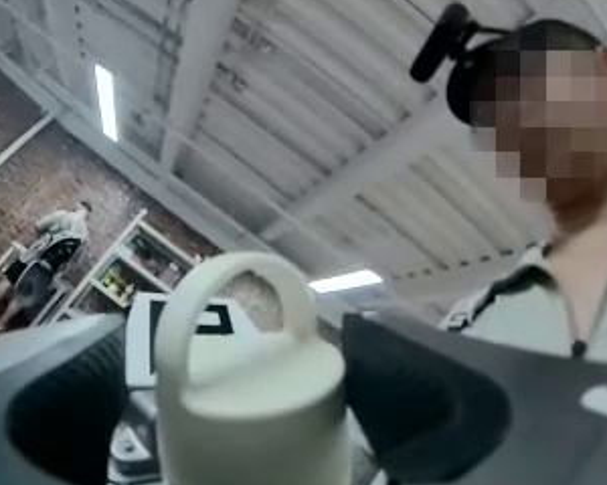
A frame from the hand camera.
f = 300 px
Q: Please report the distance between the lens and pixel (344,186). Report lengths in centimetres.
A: The camera is 251.1 cm from pixel (344,186).
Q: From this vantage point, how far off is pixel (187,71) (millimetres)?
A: Roughly 1855 mm.
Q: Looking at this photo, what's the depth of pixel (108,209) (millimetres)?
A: Pixel (108,209) sits about 3347 mm away.
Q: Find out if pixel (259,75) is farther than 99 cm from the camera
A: Yes
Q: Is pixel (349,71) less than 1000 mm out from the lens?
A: No
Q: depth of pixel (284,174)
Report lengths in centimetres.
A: Roughly 306.7 cm.
